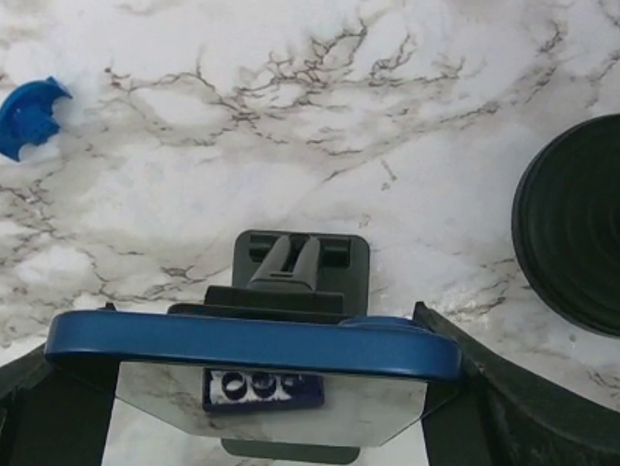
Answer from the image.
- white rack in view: No
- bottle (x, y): Not in this picture
- lens-to-pixel (166,282) distance: 316 mm
- pixel (525,392) camera depth: 90 mm
- depth to the blue-edged phone at (257,343): 101 mm
